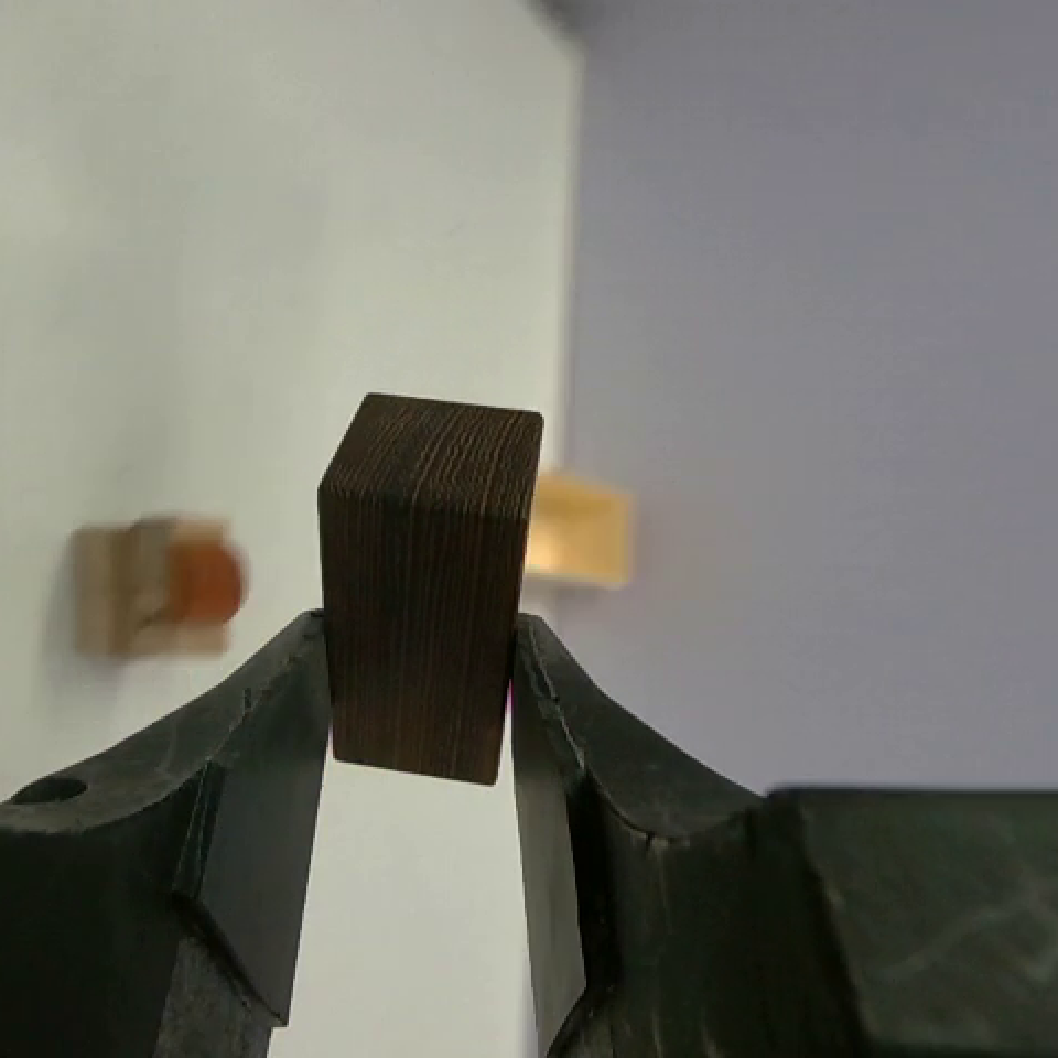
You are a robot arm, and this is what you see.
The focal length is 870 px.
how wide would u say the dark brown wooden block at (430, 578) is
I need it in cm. 2.9 centimeters
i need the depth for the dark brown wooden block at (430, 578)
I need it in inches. 4.9 inches
